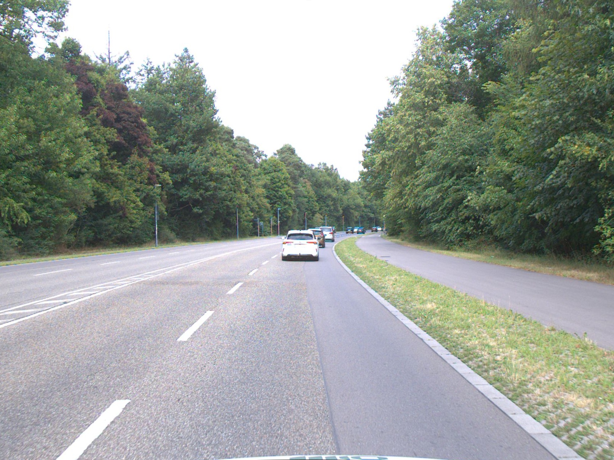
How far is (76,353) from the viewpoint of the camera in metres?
7.52

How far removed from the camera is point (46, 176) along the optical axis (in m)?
36.1

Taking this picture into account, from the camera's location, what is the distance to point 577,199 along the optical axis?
1880cm

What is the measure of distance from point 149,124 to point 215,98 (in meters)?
8.20

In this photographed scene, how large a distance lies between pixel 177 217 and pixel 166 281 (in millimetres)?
53304

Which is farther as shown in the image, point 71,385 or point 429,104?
point 429,104

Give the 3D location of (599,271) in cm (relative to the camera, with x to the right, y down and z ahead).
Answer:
(829, 114, 1759)

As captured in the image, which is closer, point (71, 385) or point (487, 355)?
point (71, 385)

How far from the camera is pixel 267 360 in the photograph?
7.17 m

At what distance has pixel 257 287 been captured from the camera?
15.7m

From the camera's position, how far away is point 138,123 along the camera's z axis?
5640 cm

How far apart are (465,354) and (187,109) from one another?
65.0 meters

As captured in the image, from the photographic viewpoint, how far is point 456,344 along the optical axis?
811 cm

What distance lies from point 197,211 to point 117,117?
19604mm

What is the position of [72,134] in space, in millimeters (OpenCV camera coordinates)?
(-13853, -5370, 36616)

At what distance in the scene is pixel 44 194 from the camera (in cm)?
3620

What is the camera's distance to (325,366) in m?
6.83

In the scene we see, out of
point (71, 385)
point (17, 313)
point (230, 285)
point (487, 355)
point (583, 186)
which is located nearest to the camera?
point (71, 385)

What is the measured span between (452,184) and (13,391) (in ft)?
113

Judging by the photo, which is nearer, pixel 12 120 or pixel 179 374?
pixel 179 374

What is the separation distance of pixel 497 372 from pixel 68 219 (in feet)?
112

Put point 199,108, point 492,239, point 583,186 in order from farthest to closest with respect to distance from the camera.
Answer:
point 199,108 > point 492,239 > point 583,186

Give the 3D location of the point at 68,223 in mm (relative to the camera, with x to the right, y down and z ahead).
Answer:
(-14252, -356, 36958)
